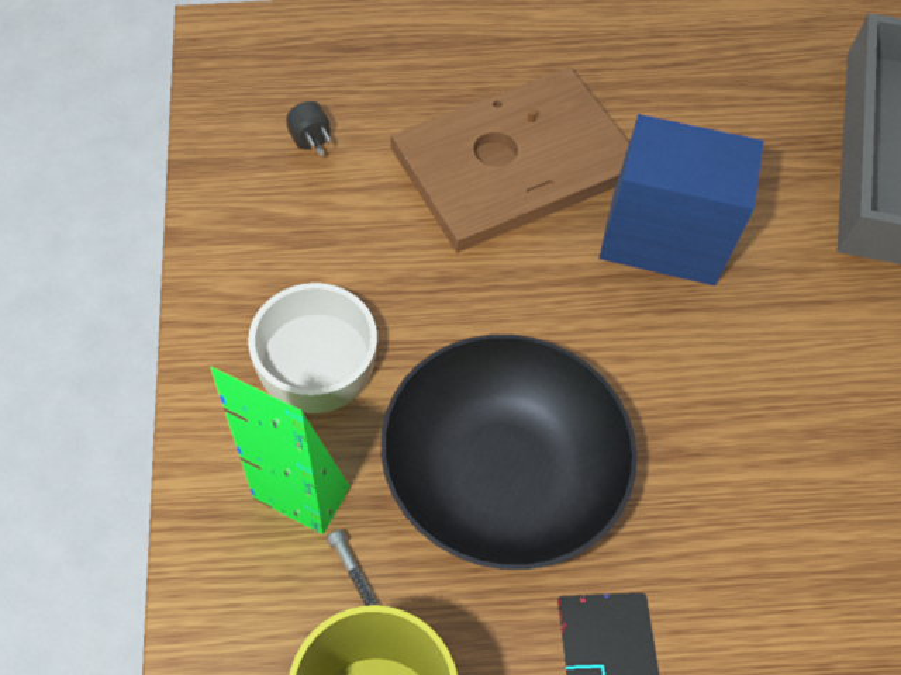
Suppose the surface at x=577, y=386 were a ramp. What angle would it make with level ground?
Roughly 57 degrees.
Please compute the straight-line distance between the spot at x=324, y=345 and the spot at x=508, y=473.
Roughly 15.3cm.
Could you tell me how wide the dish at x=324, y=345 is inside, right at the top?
Roughly 7.6cm.
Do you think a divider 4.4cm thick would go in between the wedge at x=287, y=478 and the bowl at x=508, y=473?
Nope.
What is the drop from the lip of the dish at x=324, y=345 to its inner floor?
Roughly 3.1cm.
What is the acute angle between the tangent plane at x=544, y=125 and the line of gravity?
Roughly 89 degrees.
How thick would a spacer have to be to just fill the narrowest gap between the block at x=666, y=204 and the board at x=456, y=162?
Roughly 0.6cm.
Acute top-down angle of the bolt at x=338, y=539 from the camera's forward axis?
Roughly 35 degrees.
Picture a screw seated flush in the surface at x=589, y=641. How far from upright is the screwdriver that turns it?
Roughly 0 degrees.
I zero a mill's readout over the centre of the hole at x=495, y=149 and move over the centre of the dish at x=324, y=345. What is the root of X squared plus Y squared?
Roughly 21.5cm.
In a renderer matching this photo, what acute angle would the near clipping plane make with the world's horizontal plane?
Roughly 30 degrees.
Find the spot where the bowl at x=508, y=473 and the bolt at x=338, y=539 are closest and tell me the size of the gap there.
Roughly 4.2cm.
